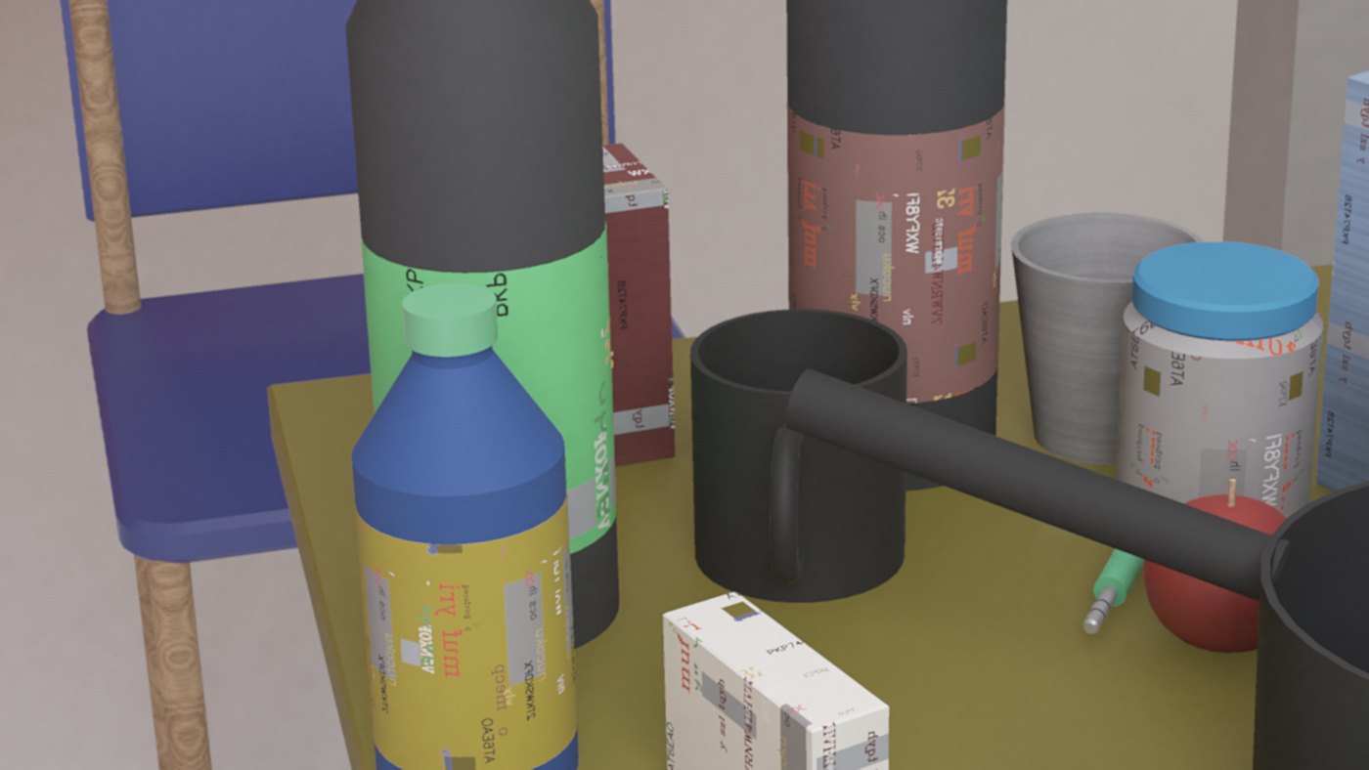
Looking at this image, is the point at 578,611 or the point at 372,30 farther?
the point at 578,611

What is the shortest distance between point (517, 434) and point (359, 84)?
0.485 ft

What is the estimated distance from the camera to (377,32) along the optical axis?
0.929m

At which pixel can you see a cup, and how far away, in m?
[1081,321], 1.121 m

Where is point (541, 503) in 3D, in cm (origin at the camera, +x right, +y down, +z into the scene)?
(-4.6, 3.8, 88.5)

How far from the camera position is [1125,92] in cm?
406.0

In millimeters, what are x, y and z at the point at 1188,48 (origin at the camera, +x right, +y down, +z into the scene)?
(780, -521, 4252)

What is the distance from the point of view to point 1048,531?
110.0 centimetres

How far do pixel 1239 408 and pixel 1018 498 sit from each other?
0.181 metres

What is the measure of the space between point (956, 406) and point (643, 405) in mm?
132

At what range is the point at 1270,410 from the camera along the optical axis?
3.468 ft

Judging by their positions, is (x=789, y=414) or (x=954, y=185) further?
(x=954, y=185)

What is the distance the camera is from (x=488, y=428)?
87.4 centimetres

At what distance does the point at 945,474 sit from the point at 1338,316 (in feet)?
0.848

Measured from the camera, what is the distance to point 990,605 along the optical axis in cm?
104.5

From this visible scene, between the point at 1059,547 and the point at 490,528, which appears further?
the point at 1059,547

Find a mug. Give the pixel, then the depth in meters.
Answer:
(782, 480), 0.995 meters

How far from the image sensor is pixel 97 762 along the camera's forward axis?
7.903 ft

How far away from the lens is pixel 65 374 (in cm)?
319.1
